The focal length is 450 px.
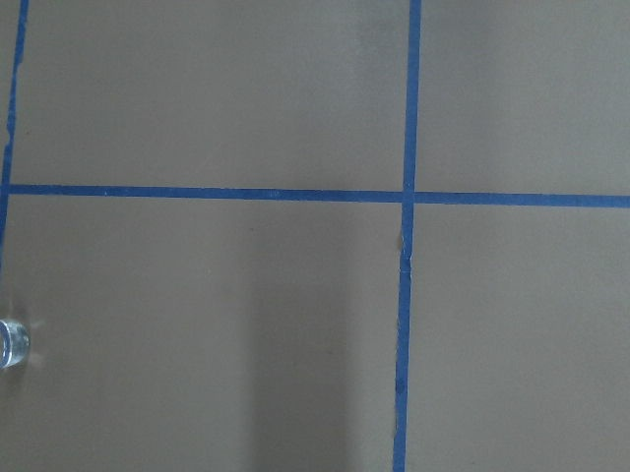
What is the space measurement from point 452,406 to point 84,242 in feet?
1.218

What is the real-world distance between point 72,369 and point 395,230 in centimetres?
33.2

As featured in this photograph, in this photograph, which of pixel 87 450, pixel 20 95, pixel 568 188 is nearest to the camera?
pixel 568 188

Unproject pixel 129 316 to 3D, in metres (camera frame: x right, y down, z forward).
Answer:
(-0.176, 0.077, 0.430)

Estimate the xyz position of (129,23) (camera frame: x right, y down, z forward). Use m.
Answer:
(-0.186, -0.211, 0.453)

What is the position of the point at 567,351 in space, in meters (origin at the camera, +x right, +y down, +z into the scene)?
(0.205, 0.096, 0.372)

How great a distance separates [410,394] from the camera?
0.387m

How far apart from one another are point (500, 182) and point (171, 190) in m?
0.298

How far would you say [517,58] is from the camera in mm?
393

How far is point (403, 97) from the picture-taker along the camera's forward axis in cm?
40.6

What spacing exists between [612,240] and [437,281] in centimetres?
14.5

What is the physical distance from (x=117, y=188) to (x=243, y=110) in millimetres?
144

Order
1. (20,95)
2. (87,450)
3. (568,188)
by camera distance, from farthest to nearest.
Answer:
(20,95), (87,450), (568,188)

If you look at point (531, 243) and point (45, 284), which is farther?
point (45, 284)

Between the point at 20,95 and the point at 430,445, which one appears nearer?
the point at 430,445

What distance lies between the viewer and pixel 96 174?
44.6cm

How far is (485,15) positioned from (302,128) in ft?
0.619

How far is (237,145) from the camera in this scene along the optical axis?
16.77 inches

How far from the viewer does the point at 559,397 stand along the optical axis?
370 millimetres

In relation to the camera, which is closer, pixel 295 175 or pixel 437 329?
pixel 437 329

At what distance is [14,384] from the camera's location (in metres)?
0.443

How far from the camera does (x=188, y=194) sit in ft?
1.409

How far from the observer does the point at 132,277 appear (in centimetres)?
43.2
